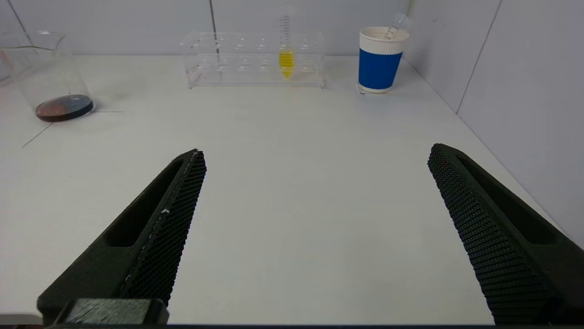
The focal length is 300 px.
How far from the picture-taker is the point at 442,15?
19.14 inches

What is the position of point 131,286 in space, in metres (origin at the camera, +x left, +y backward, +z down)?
(0.037, -0.068, 0.027)

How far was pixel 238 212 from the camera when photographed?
0.953 ft

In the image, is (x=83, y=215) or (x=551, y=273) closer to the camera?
(x=551, y=273)

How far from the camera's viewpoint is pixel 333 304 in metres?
0.219

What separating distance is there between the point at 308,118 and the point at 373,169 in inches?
5.41

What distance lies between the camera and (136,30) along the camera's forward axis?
62.4cm

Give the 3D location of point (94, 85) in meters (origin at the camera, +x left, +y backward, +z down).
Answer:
(0.355, -0.524, -0.148)

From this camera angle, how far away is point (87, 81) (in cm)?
53.8

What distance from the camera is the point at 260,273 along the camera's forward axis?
239 millimetres

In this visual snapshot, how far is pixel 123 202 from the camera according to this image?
29.9cm

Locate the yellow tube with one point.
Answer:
(286, 45)

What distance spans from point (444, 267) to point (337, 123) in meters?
0.240

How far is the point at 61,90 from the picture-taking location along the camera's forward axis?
407 mm

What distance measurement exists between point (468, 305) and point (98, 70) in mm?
695

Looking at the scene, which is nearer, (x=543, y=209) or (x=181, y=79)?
(x=543, y=209)

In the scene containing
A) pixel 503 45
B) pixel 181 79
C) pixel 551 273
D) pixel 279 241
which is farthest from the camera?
pixel 181 79

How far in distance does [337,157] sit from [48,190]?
319 millimetres
